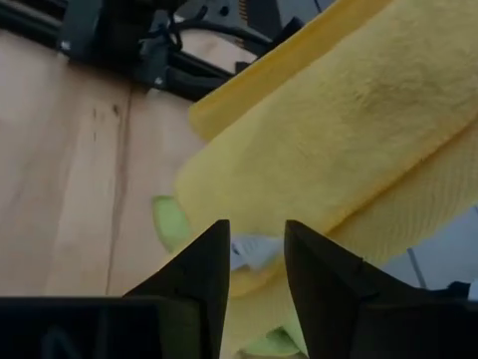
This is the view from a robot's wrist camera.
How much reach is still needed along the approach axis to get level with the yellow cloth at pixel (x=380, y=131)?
About 1.2 inches.
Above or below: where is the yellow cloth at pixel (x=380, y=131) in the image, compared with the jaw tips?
Above.
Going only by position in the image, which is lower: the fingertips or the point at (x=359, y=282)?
The point at (x=359, y=282).
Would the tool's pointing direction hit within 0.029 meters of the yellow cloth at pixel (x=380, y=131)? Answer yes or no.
no
